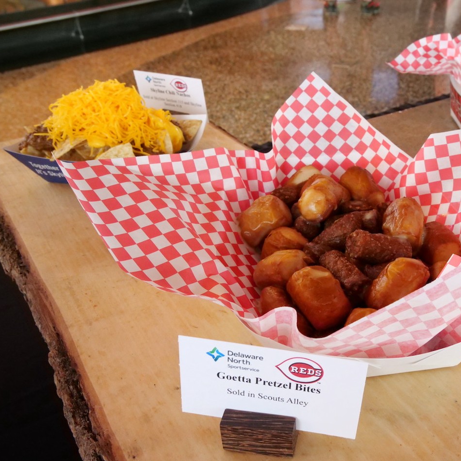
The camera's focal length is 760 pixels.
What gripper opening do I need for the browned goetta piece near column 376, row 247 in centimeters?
1.9
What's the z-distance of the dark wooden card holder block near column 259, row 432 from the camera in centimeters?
42.5
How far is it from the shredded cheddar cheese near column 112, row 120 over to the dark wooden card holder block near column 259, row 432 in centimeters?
33.0
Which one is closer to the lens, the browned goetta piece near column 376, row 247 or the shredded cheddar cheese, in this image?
browned goetta piece
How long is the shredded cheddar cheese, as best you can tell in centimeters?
11.4
